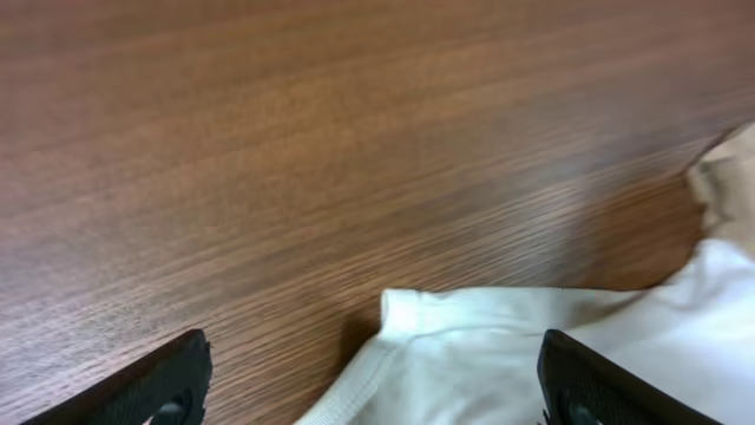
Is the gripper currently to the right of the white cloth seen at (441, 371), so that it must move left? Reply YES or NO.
NO
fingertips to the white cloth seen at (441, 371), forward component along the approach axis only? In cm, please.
4.8 cm
